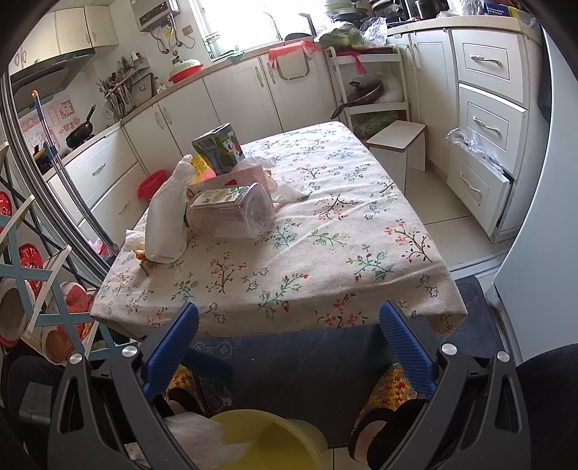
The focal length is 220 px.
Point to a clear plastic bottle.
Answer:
(235, 212)

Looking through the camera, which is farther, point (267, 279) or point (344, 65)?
point (344, 65)

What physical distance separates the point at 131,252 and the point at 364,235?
386 mm

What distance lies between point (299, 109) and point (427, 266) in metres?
1.307

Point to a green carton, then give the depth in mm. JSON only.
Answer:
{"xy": [219, 148], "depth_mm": 262}

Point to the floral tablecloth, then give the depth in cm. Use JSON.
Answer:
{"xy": [325, 253], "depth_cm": 21.7}

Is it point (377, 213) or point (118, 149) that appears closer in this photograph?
point (377, 213)

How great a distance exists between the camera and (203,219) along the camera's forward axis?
0.267 metres

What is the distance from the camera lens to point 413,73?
71.1 centimetres

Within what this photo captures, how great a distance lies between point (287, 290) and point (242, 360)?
1.654 feet

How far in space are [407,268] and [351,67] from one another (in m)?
1.142

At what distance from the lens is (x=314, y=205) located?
279 millimetres

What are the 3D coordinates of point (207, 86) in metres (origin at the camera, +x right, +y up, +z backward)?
(-0.505, 0.958, -1.059)

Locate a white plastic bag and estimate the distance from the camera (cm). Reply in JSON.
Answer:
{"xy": [168, 221], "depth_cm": 26.5}

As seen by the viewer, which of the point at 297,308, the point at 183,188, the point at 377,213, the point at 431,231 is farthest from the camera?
the point at 431,231

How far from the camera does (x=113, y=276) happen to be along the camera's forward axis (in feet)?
0.980

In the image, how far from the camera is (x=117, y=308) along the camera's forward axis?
9.37 inches

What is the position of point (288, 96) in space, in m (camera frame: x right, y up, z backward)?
(-0.006, 0.866, -1.122)

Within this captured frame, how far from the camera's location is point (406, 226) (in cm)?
20.7

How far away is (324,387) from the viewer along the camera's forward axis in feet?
1.543

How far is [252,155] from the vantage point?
0.491 m
